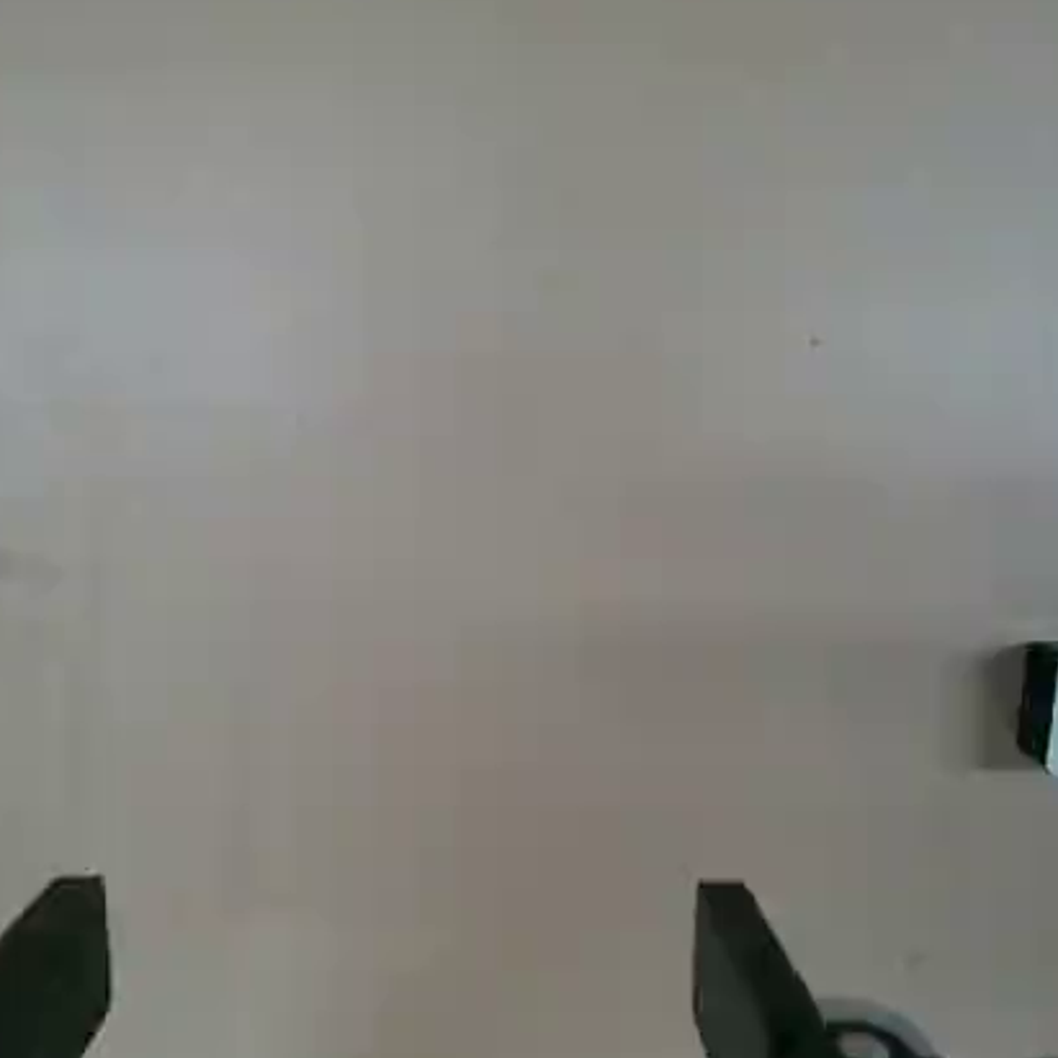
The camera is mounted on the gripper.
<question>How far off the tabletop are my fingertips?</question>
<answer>44.6 cm</answer>
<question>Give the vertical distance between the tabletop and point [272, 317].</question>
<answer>0.0 cm</answer>
